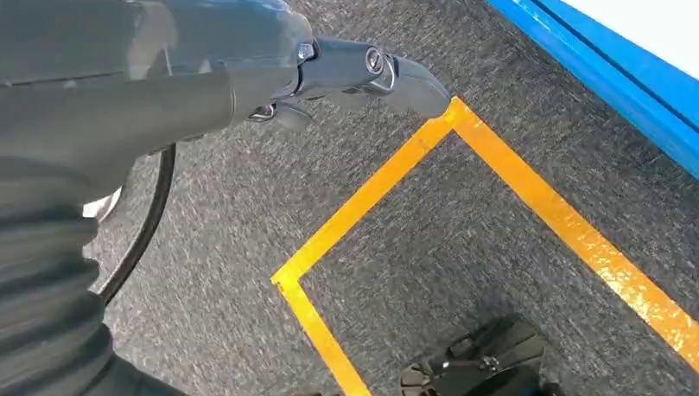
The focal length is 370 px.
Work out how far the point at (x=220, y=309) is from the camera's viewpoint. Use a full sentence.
From where the picture was taken, the point at (x=220, y=309) is about 77.6 cm away.
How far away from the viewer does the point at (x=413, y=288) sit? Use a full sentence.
Along the camera's viewing axis, the point at (x=413, y=288) is 62.6 cm out.
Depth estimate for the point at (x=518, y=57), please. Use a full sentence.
The depth of the point at (x=518, y=57) is 60.9 cm.
